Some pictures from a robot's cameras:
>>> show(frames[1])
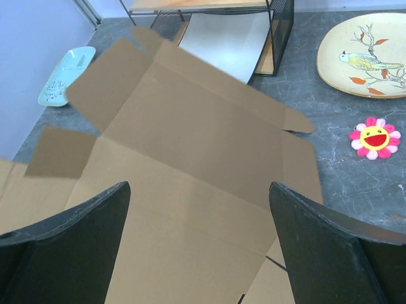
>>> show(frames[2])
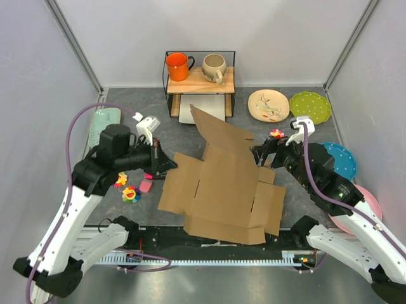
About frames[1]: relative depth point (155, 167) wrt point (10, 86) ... -40.3 cm
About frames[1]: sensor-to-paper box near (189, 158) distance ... 31.7 cm
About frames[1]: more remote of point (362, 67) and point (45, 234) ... Point (362, 67)
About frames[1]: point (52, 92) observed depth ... 73.4 cm
